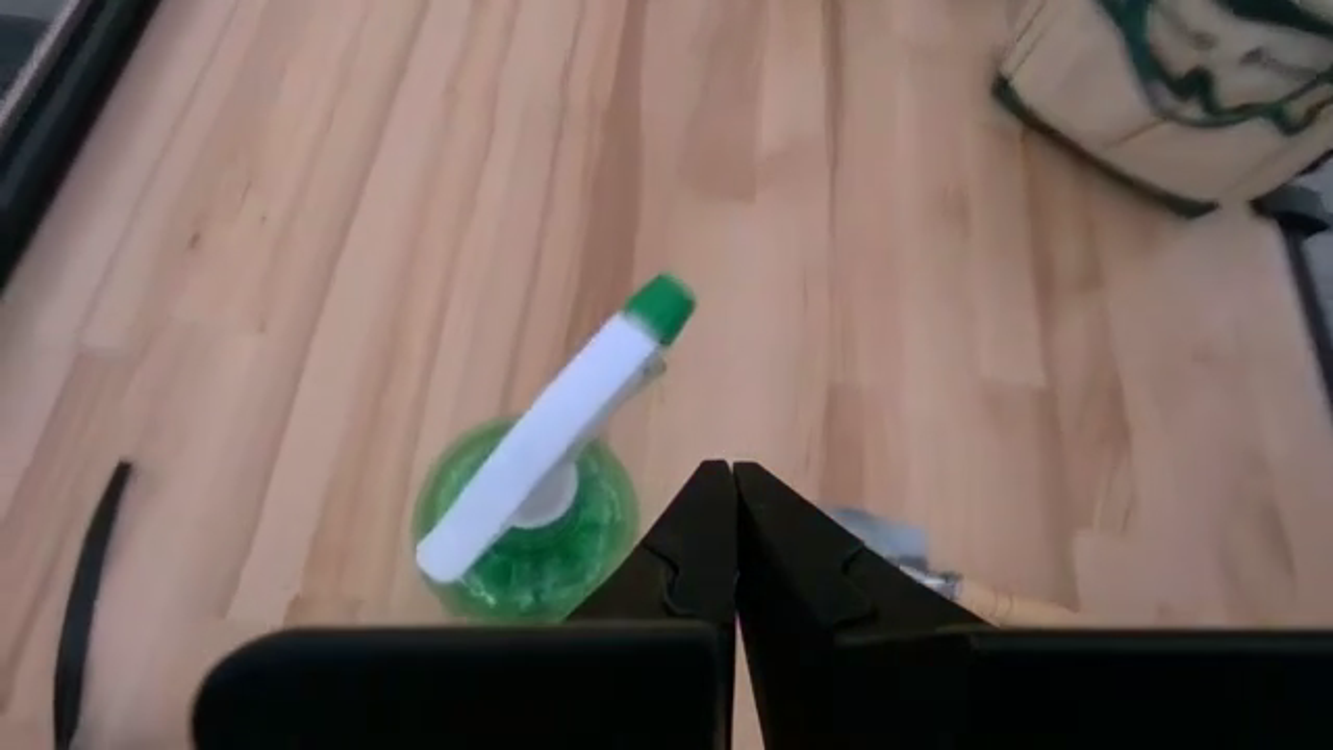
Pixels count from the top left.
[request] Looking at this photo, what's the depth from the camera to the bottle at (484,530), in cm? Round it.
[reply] It's about 17 centimetres away.
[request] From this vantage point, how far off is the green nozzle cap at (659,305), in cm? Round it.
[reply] The depth is 17 centimetres.
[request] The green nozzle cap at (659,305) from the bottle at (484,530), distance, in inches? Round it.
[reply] Roughly 3 inches.
